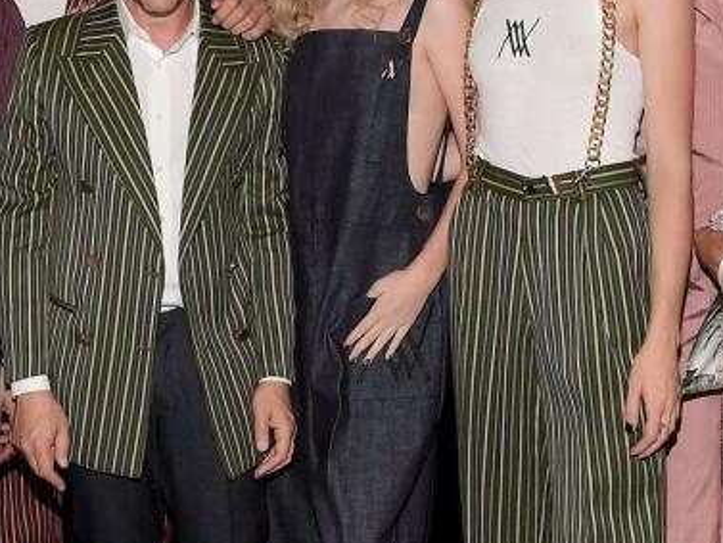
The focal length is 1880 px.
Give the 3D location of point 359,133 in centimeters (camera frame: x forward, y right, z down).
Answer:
(317, -1, -23)

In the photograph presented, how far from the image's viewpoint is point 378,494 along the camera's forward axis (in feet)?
10.4

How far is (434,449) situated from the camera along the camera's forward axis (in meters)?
3.25

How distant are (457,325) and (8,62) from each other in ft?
2.83

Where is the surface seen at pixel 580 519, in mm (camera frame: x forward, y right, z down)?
(3014, 336, 387)

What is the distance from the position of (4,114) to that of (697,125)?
1170 millimetres

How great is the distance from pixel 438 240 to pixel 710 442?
572 millimetres

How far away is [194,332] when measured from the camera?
3058mm

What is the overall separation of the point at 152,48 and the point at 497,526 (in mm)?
963

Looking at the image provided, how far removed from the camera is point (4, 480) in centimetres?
366

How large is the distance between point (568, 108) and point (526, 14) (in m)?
0.17

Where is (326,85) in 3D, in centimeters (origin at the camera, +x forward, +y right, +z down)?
(319, -6, -31)

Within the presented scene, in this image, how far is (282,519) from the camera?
3357 millimetres

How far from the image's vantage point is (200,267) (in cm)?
306

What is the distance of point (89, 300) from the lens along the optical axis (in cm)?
301

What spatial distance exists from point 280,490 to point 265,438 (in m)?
0.22

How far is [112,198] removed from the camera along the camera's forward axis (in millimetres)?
3007

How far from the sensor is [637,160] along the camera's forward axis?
304 cm
